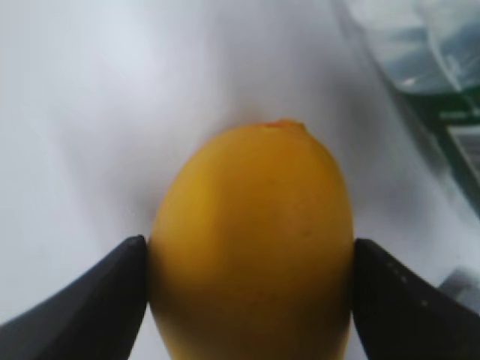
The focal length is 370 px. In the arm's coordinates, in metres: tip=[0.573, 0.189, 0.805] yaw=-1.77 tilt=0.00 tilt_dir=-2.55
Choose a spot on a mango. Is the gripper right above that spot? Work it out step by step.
Mango: at (251, 248)
Where the gripper would land: (248, 275)
Error right in the image ≈ 0.000 m
Error up in the image ≈ 0.024 m
Image right, in the arm's axes = (cos(yaw), sin(yaw)) = (cos(-1.77), sin(-1.77)) = (-0.198, -0.980)
Image up, in the arm's axes = (-sin(yaw), cos(yaw)) = (0.980, -0.198)
Move = error right * image right + error up * image up = 0.000 * (-0.198, -0.980) + 0.024 * (0.980, -0.198) = (0.024, -0.005) m
New position = tip + move = (0.573, 0.189) + (0.024, -0.005) = (0.597, 0.184) m
Length of the move = sqrt(0.024^2 + (-0.005)^2) = 0.025 m
Lined up (within 0.02 m)? 0.025 >= 0.02, so no
